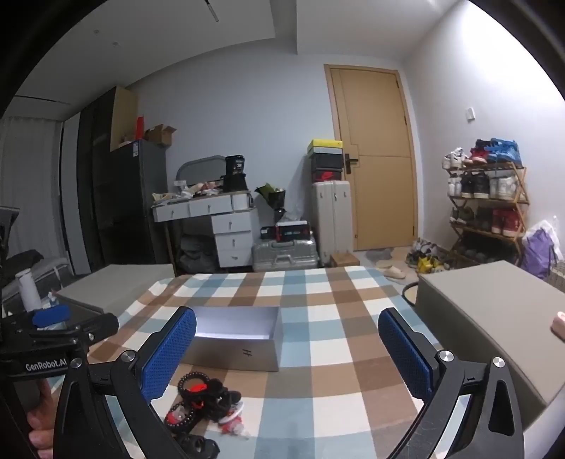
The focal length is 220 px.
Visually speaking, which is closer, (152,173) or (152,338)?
(152,338)

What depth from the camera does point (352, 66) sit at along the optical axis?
1.768 meters

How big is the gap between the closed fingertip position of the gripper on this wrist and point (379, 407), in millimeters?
211

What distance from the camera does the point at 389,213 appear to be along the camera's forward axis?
7.174ft

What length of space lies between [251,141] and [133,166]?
1234 mm

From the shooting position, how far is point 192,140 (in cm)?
204.1

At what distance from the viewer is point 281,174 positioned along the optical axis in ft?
6.965

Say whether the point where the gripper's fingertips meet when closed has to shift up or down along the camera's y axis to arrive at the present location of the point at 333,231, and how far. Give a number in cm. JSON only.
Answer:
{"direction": "up", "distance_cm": 14.5}

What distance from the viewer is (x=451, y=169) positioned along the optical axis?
121.1 cm

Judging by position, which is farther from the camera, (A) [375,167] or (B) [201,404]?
(A) [375,167]

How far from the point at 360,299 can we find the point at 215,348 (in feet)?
1.108

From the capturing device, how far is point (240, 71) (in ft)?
6.015

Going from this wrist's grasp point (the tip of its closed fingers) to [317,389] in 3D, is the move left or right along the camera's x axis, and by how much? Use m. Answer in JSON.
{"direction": "right", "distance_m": 0.039}

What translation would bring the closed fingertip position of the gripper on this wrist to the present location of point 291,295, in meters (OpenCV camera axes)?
(0.006, 0.090, 0.409)

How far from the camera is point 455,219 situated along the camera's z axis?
123.5 cm

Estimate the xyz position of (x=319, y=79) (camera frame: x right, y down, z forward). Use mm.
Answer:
(333, -1794, 1847)

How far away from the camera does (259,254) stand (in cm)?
158.2

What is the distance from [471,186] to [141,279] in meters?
1.750

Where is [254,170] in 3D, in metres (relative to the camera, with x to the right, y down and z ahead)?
(-0.342, -0.769, 2.114)

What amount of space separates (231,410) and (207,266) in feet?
6.149

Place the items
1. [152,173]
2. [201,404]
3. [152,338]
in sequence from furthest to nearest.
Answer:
[152,173]
[201,404]
[152,338]

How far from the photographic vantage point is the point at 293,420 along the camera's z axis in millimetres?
199

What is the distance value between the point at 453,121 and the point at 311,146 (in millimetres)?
1368

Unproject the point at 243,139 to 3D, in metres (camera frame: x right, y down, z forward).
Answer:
(-0.464, -1.092, 2.038)

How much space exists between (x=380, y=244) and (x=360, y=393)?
2.255 m

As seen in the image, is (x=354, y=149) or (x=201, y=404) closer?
(x=201, y=404)

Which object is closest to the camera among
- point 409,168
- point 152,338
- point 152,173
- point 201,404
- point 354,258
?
point 152,338
